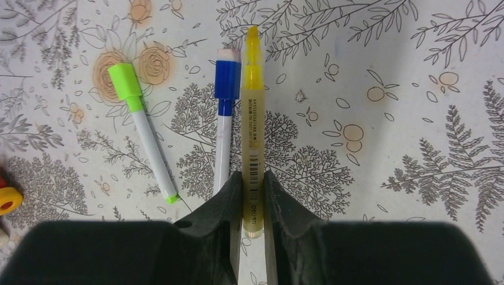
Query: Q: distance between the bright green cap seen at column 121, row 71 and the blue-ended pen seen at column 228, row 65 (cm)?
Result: approx 8.1 centimetres
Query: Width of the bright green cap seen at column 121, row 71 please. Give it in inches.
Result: 0.6 inches wide.
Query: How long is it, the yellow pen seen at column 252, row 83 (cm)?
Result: It measures roughly 10.5 centimetres.
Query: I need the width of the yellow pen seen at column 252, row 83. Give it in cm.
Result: Roughly 1.0 centimetres.
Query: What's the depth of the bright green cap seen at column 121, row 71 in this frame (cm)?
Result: Estimated at 17.7 centimetres.
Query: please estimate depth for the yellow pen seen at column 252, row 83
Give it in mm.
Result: Estimated at 111 millimetres.
